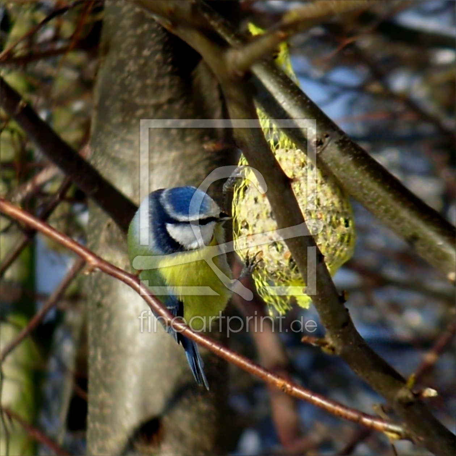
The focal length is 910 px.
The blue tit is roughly 5.0 centimetres across.
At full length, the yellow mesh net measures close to 14.0 centimetres.
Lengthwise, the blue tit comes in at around 11.2 centimetres.
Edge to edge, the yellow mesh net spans 6.2 centimetres.
